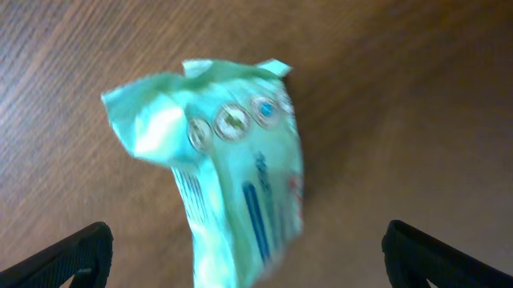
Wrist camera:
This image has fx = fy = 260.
- TCP centering move for the teal wipes packet at pixel <203, 122>: 0.7 inches to the left and 1.5 inches up
- distance from camera to the teal wipes packet at pixel <203, 122>: 3.5 inches
